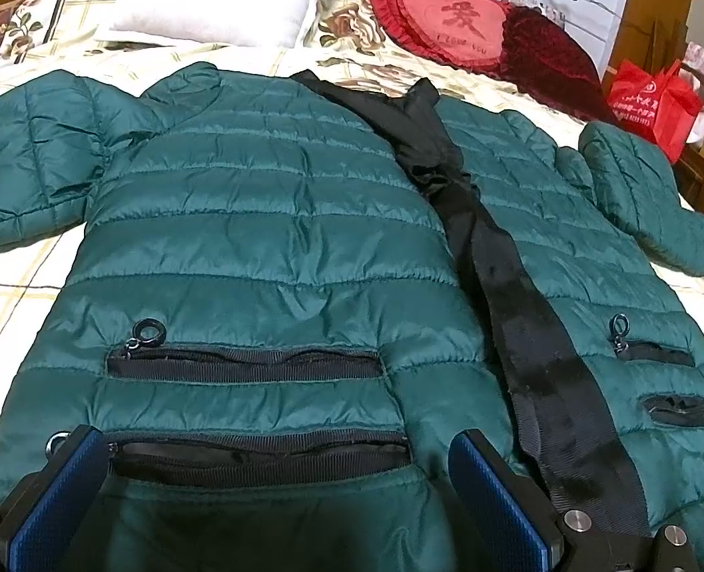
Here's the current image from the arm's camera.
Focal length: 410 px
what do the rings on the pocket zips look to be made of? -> Dark, shiny metal
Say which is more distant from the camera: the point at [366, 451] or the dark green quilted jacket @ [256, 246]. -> Of the point at [366, 451] and the dark green quilted jacket @ [256, 246], the one sitting further away is the dark green quilted jacket @ [256, 246].
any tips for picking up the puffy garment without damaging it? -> Pinch a padded fold gently, avoid snagging the zips
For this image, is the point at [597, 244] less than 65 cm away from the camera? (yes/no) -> Yes.
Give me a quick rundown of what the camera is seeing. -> A green puffer jacket is spread out on a bed with a patterned cover, with a black strip running down its front and zipped pockets on both sides. Behind it are a white pillow, a red heart-shaped cushion and a red bag. Two blue-padded gripper fingers show at the bottom of the view.
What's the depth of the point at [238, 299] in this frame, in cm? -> The picture puts the point at [238, 299] at a depth of 16.9 cm.
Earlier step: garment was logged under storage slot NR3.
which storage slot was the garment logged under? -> NR3
